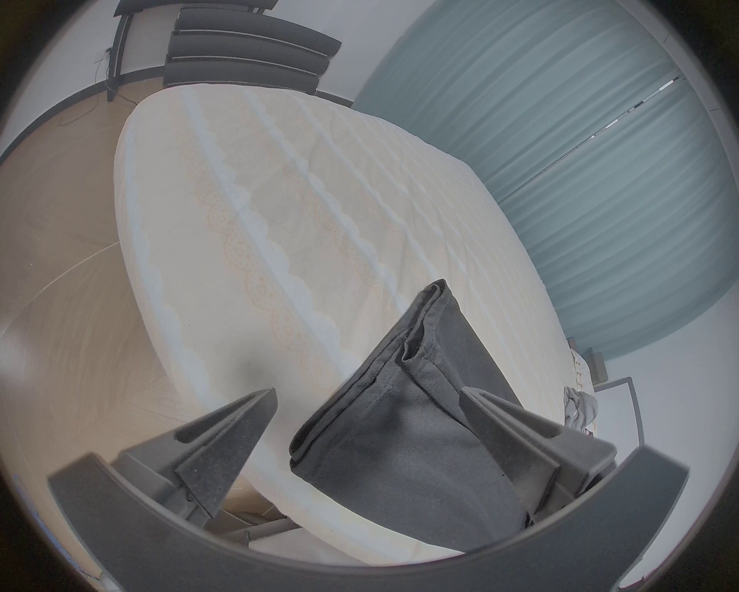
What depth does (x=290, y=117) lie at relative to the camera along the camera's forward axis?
0.20m

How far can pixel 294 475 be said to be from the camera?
0.273 ft

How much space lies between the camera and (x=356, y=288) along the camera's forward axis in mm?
154

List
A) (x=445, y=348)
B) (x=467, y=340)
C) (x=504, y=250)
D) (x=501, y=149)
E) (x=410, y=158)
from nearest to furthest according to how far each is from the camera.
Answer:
(x=445, y=348)
(x=467, y=340)
(x=410, y=158)
(x=504, y=250)
(x=501, y=149)

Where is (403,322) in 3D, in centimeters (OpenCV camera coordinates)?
(2.9, 2.2, 16.7)

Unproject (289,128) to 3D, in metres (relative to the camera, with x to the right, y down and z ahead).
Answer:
(-0.095, -0.203, 0.187)

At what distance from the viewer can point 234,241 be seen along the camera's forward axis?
4.39 inches

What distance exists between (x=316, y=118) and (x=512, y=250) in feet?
2.47

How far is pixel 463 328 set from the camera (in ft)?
0.64

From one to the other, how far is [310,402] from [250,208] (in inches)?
5.38

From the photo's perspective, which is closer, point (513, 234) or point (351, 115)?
point (351, 115)

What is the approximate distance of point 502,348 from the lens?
272mm

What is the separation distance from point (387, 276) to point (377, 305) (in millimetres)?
32

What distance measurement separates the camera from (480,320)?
25.7 cm

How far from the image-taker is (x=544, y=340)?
48.5 cm

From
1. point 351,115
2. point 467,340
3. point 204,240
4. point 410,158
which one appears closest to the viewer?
point 204,240

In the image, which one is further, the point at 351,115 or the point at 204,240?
the point at 351,115

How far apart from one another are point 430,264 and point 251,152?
223 mm

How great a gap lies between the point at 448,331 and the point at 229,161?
24.7cm

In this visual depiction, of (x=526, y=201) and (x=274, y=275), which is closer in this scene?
(x=274, y=275)

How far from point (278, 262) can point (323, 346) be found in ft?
0.20

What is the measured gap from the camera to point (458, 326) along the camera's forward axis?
189mm

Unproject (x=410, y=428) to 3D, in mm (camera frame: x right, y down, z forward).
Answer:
(29, 93, 125)
